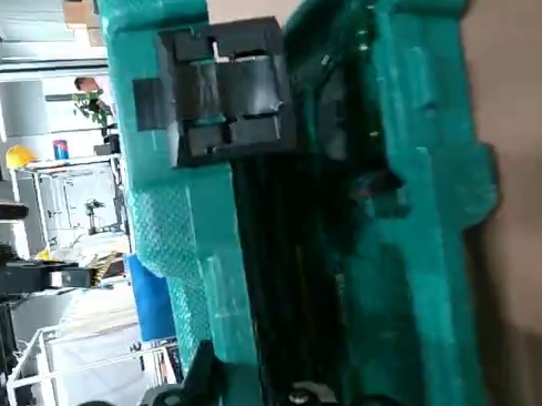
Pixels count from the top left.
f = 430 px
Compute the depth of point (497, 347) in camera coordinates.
17.4 centimetres

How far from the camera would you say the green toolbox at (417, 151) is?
14.8 centimetres

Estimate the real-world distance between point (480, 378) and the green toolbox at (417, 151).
8.4 centimetres

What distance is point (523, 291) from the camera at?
15.9 centimetres

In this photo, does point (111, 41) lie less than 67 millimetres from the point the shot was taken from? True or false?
False

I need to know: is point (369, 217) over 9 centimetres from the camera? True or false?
True

